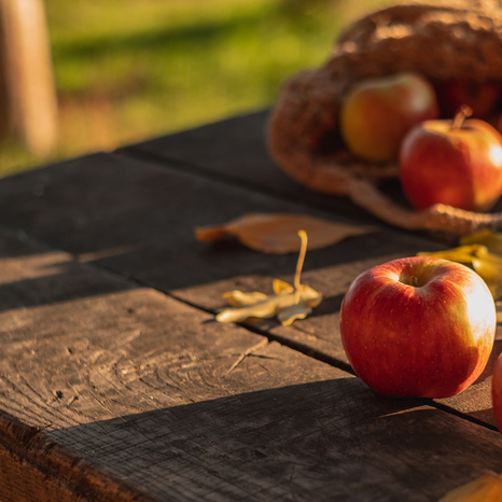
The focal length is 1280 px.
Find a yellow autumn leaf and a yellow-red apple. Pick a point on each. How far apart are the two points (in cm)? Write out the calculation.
Yellow autumn leaf: pixel (280, 231), depth: about 87.1 cm
Yellow-red apple: pixel (418, 326), depth: about 61.7 cm
Gap in the image plane: about 9.4 cm
Depth gap = 87.1 - 61.7 = 25.4 cm
Total distance = sqrt(gap in the image plane^2 + depth gap^2) = sqrt(9.4^2 + 25.4^2) = 27.1 cm
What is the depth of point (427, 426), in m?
0.613
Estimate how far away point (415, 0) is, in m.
1.033
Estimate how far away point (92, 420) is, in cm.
63.3
